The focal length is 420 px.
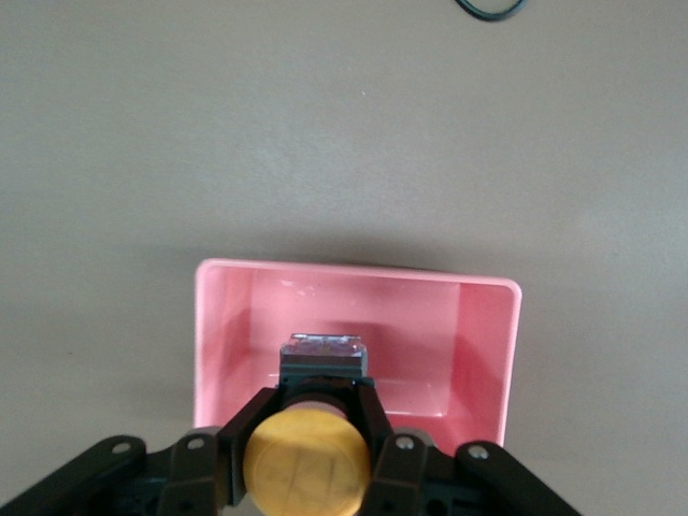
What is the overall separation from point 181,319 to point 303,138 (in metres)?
0.14

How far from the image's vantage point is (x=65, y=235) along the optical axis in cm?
25.4

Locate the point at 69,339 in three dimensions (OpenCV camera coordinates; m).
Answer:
(-0.176, 0.050, 0.261)

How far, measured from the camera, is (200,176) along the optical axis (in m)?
0.25

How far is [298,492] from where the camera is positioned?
12.1 centimetres

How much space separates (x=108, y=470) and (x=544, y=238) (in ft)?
0.80

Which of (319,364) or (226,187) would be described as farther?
(226,187)

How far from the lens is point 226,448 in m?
0.12

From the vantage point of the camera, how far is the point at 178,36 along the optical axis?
9.51 inches

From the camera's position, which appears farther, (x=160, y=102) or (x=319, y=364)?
(x=160, y=102)

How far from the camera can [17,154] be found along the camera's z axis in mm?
249

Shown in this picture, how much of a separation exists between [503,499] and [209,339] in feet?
0.47

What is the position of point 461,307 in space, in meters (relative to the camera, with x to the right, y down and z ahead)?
(0.070, 0.029, 0.252)

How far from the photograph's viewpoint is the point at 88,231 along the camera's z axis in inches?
10.00

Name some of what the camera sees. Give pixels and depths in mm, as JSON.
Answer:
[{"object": "yellow button", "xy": [305, 464], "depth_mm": 121}, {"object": "pink box", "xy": [489, 355], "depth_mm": 212}]

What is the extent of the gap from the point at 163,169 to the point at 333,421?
19.4 cm

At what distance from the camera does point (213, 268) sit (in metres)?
0.19

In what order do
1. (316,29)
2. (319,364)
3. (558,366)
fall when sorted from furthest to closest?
(558,366) → (316,29) → (319,364)
